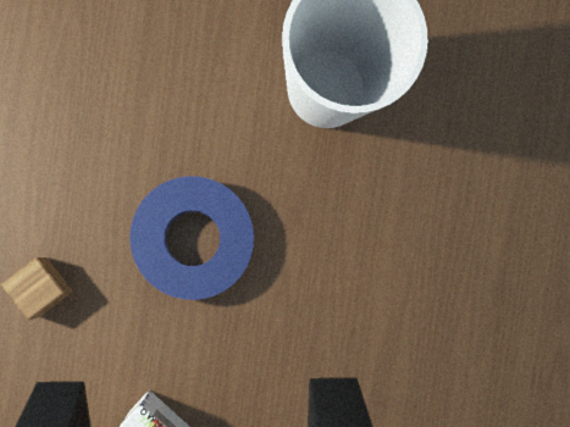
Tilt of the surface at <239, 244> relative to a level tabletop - 0 degrees
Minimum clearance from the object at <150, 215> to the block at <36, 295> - 1.7 inches
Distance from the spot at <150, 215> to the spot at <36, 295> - 3.1 inches
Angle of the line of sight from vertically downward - 5 degrees
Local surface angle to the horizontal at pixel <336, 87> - 0 degrees
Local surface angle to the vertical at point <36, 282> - 90 degrees
